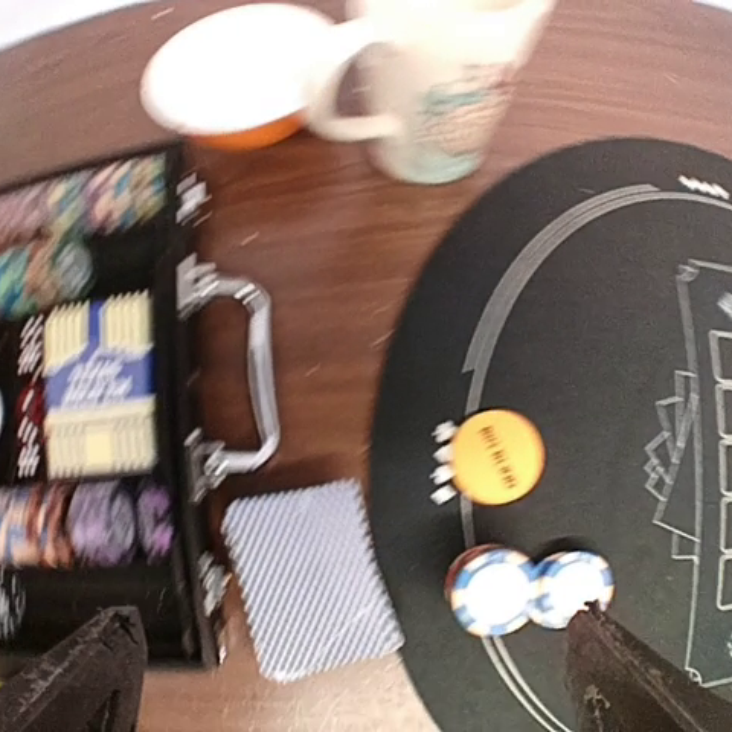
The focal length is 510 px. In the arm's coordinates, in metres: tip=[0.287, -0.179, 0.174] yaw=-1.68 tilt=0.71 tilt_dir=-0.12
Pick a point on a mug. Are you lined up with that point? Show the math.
Mug: at (441, 61)
Going straight down, the gripper lands at: (354, 574)
Gap right in the image ≈ 0.040 m
Gap up in the image ≈ 0.214 m
Image right, in the arm's axes = (cos(yaw), sin(yaw)) = (cos(-1.68), sin(-1.68)) = (-0.109, -0.994)
Image up, in the arm's axes = (-sin(yaw), cos(yaw)) = (0.994, -0.109)
Move = gap right × image right + gap up × image up = 0.040 × (-0.109, -0.994) + 0.214 × (0.994, -0.109) = (0.208, -0.063) m
New position = tip + move = (0.287, -0.179) + (0.208, -0.063) = (0.495, -0.242) m
Length of the move = √(0.208² + (-0.063)²) = 0.217 m
Lined up (within 0.02 m)? 0.217 ≥ 0.02, so no
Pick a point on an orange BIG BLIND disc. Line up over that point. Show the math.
Orange BIG BLIND disc: at (497, 446)
Going straight down, the gripper lands at: (354, 574)
Gap right in the image ≈ 0.075 m
Gap up in the image ≈ 0.063 m
Image right, in the arm's axes = (cos(yaw), sin(yaw)) = (cos(-1.68), sin(-1.68)) = (-0.109, -0.994)
Image up, in the arm's axes = (-sin(yaw), cos(yaw)) = (0.994, -0.109)
Move = gap right × image right + gap up × image up = 0.075 × (-0.109, -0.994) + 0.063 × (0.994, -0.109) = (0.054, -0.081) m
New position = tip + move = (0.287, -0.179) + (0.054, -0.081) = (0.341, -0.260) m
Length of the move = √(0.054² + (-0.081)²) = 0.097 m
Lined up to begin with (within 0.02 m)? 0.097 ≥ 0.02, so no
